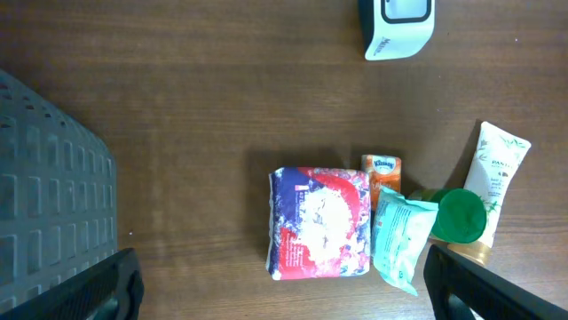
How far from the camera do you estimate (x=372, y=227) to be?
394mm

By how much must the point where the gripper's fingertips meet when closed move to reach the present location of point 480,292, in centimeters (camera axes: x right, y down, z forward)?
(4.8, -0.2, -2.7)

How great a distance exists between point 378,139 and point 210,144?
24.5 centimetres

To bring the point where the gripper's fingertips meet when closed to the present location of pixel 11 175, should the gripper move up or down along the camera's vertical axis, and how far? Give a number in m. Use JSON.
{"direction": "up", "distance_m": 0.024}

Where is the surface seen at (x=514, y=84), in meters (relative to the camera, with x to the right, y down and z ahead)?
(0.381, -0.126, 0.474)

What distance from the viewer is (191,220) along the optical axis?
384 mm

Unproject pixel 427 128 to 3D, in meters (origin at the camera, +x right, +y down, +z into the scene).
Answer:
(0.220, -0.050, 0.444)

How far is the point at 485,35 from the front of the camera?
47.9 centimetres

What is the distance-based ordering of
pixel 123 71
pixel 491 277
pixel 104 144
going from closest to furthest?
1. pixel 491 277
2. pixel 104 144
3. pixel 123 71

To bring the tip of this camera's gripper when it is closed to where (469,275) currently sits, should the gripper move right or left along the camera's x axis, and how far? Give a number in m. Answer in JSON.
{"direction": "right", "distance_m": 0.049}

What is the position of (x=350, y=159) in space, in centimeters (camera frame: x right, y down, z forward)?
(9.5, -0.1, 42.2)

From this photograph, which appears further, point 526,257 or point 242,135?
point 526,257

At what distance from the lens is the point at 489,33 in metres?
0.48

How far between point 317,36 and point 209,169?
0.26 meters

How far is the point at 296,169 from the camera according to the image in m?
0.36

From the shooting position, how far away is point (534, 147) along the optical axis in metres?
0.46

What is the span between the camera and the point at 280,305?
0.39 meters

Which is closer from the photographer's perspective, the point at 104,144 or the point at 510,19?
the point at 104,144

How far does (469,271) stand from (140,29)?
47.2 centimetres

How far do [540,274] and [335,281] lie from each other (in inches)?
12.86

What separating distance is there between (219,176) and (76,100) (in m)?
0.22

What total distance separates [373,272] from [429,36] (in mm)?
345

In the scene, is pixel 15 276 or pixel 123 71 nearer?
pixel 15 276

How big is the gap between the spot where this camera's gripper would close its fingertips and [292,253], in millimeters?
254

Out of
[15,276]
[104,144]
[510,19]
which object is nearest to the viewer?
[15,276]

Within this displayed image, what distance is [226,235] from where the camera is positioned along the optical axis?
38.8 centimetres

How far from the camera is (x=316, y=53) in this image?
17.19 inches
